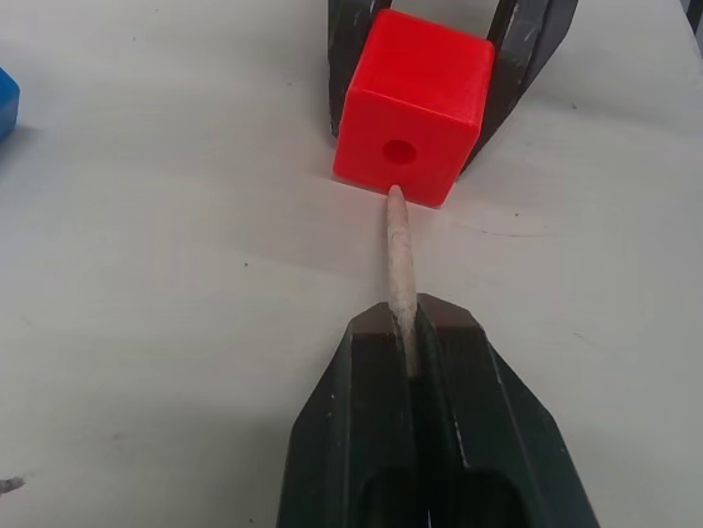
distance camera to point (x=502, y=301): 11 centimetres.
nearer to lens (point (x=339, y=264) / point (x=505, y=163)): Point (x=339, y=264).
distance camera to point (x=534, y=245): 12 centimetres.
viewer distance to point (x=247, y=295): 11 centimetres.
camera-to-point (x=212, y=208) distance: 12 centimetres.
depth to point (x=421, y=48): 11 centimetres.
